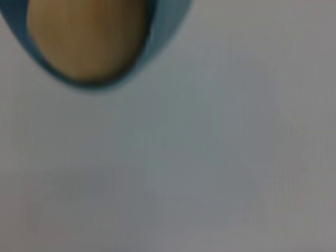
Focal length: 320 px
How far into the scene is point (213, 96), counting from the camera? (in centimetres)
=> Looks like 42.2 centimetres.
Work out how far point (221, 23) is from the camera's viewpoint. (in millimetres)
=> 410 millimetres or so.
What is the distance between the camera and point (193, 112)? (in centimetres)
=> 42.7 centimetres or so.
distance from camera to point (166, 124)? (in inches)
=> About 17.0 inches from the camera.
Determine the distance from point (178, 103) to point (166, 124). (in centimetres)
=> About 3.4 centimetres apart.
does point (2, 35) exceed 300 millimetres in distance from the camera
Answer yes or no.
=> Yes.
